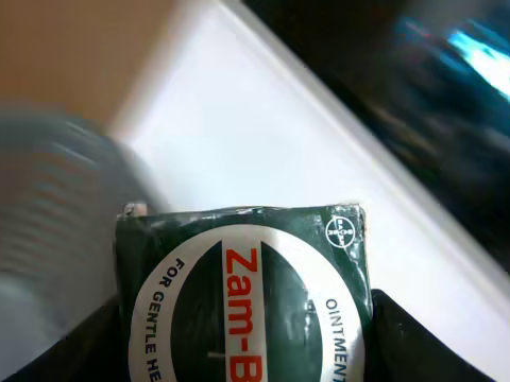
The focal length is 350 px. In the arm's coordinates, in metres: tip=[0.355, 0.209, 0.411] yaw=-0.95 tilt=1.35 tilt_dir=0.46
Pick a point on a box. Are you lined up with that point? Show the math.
Box: pixel (241, 281)
Spot straight below the gripper: (235, 313)
Offset right in the picture ≈ -0.014 m
Offset up in the picture ≈ -0.008 m, after correcting for the viewing angle (in raw pixels, the point is above the landing spot)
Picture right, in the arm's axes = (cos(yaw), sin(yaw)) = (cos(-0.95), sin(-0.95)) = (0.582, -0.813)
Picture up, in the arm's axes = (-sin(yaw), cos(yaw)) = (0.813, 0.582)
Move = offset right · picture right + offset up · picture up = -0.014 · (0.582, -0.813) + (-0.008) · (0.813, 0.582) = (-0.015, 0.007) m
Goal = tip + move = (0.355, 0.209) + (-0.015, 0.007) = (0.340, 0.216) m
Distance to move = √((-0.015)² + 0.007²) = 0.017 m
Lined up (within 0.02 m)? 0.017 < 0.02, so yes
